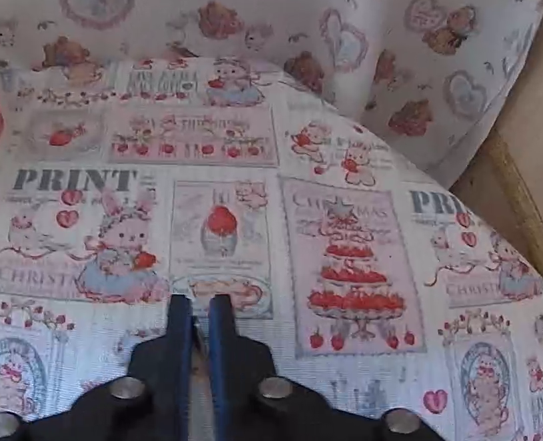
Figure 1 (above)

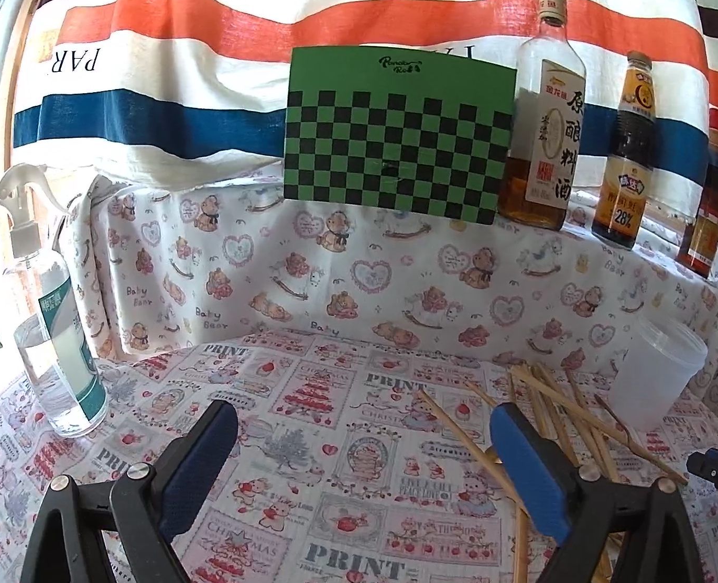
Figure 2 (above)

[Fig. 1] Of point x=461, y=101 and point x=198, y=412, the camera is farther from point x=461, y=101.
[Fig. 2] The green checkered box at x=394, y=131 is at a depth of 220 mm.
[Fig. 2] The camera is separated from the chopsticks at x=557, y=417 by 236 mm.
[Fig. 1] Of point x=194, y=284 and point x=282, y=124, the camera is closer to point x=194, y=284.
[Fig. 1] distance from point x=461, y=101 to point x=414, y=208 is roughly 111 mm
